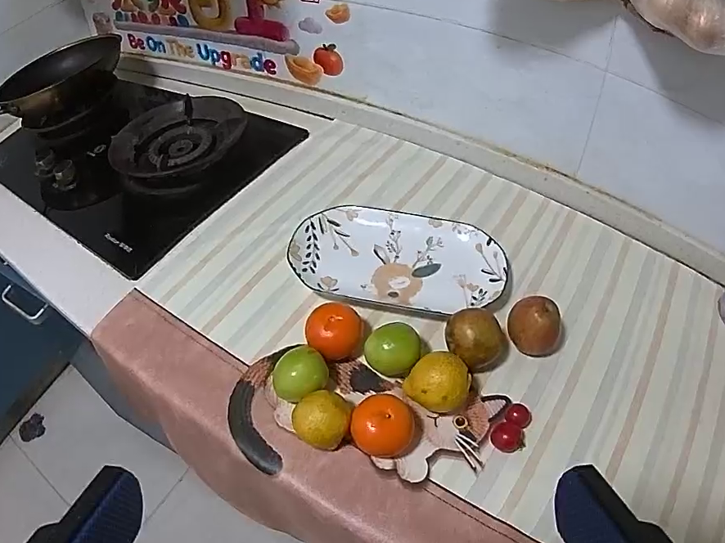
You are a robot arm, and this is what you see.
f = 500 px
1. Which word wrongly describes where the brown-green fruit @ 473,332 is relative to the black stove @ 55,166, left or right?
Left
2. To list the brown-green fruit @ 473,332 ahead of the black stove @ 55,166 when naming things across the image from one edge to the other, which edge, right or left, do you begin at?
Right
